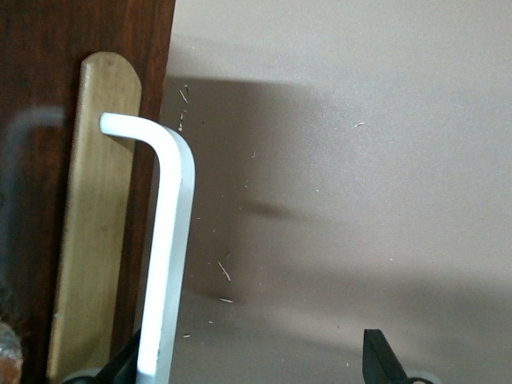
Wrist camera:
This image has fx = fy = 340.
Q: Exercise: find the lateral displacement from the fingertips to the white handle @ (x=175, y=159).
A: left by 0.9 inches
